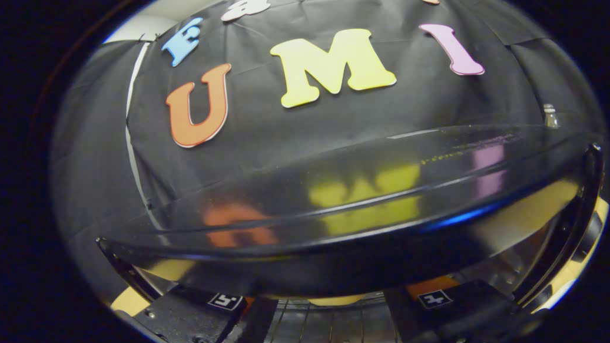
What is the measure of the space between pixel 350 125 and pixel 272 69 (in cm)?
32.0

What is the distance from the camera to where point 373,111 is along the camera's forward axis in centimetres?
46.5

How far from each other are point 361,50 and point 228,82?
44.2 centimetres

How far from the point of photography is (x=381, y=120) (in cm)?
46.2

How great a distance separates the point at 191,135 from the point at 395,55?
73.6 centimetres

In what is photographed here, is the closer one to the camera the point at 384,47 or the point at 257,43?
the point at 384,47

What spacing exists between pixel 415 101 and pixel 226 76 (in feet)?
1.98

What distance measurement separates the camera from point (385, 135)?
0.46 m

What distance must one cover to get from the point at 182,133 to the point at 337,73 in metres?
0.57

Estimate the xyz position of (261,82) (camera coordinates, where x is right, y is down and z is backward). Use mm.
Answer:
(-142, -311, -512)

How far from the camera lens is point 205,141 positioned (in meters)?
0.56

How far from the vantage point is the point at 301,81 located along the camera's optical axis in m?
0.50

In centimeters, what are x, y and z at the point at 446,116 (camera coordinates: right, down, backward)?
(40.2, -19.0, -41.2)

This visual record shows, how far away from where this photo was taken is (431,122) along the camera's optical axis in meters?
0.43

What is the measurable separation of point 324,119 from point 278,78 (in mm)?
214

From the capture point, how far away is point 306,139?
50.7cm

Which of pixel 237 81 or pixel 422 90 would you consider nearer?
pixel 422 90

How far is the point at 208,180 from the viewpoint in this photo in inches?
22.34

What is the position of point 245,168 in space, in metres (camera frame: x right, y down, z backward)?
(-0.178, -0.010, -0.540)

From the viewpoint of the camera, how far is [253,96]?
518mm
